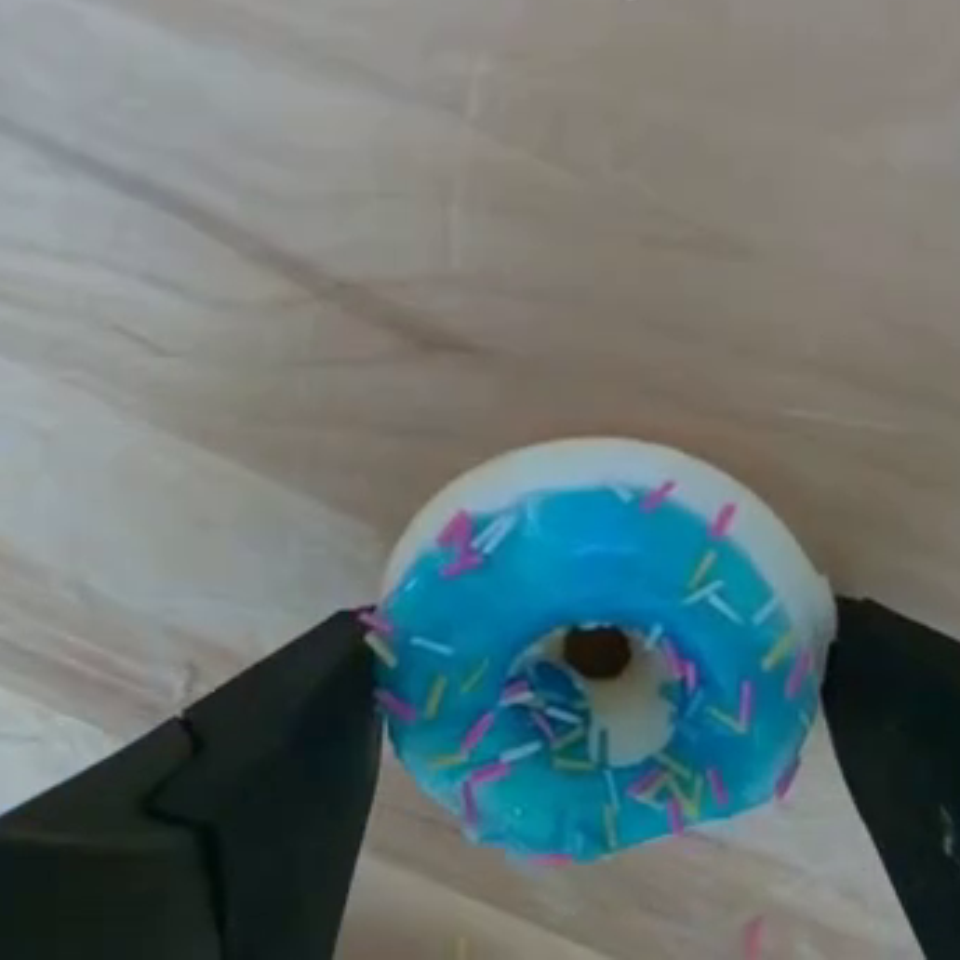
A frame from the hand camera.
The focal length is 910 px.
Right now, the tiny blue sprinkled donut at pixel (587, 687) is 1 centimetre from the gripper tips.
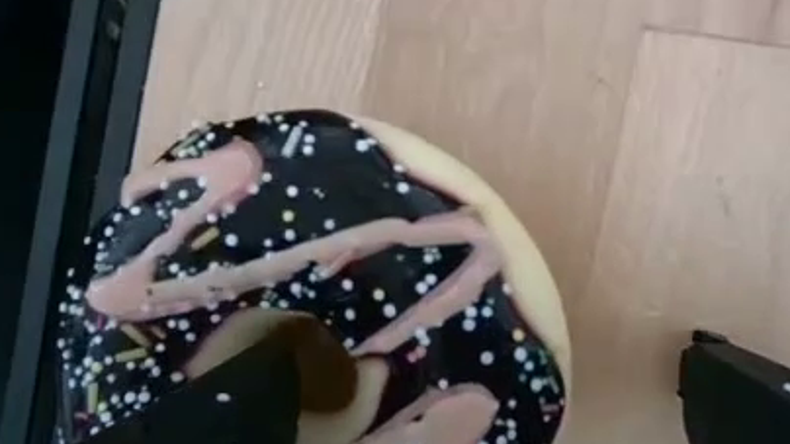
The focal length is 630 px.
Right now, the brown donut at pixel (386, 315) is 3 centimetres from the gripper tips.
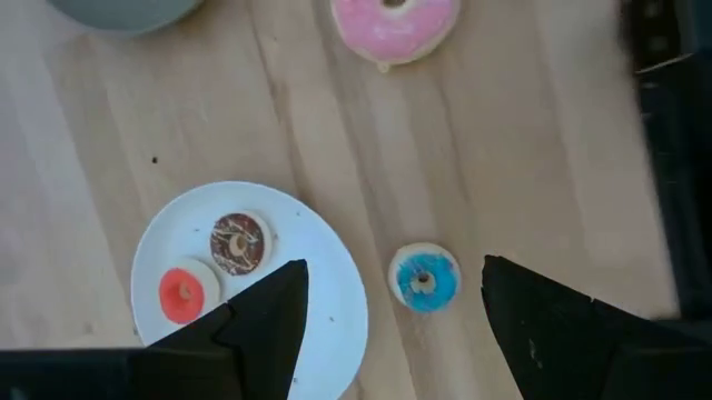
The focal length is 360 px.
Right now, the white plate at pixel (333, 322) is 18 centimetres from the gripper tips.
